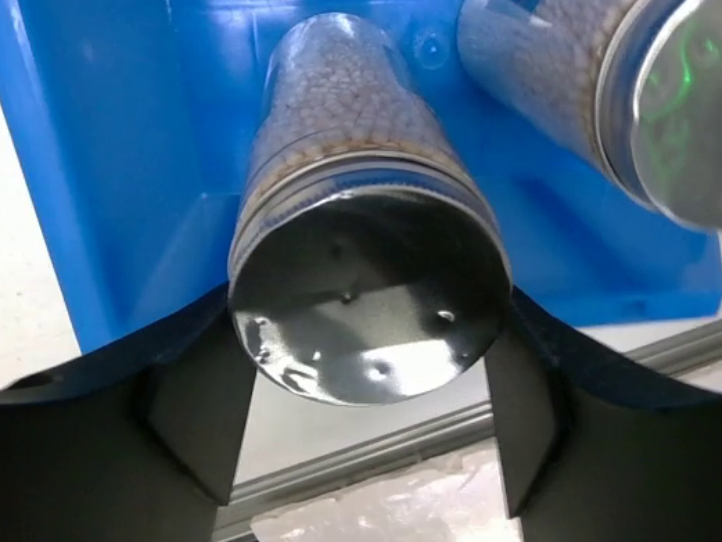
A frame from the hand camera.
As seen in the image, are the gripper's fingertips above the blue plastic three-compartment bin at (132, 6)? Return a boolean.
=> false
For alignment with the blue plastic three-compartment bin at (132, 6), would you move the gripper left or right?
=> left
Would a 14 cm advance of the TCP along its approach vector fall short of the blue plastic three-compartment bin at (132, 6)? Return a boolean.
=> false
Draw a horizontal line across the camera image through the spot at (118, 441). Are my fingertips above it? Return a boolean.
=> true
